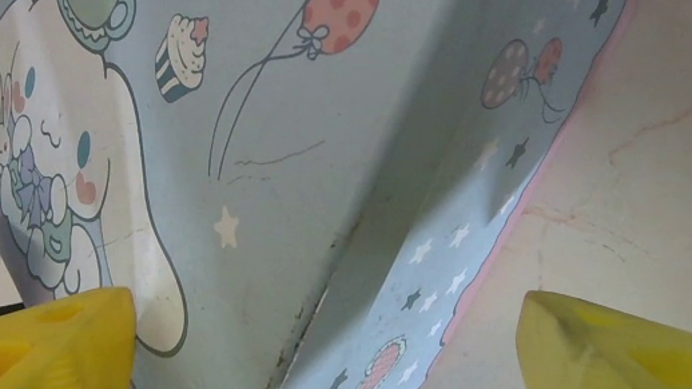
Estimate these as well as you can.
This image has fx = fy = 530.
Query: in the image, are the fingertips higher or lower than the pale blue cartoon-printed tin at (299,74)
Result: lower
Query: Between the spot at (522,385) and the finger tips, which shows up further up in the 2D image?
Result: the finger tips
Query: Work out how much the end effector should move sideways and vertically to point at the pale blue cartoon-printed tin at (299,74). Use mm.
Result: left: 4 / up: 47
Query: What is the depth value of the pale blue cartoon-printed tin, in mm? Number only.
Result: 69
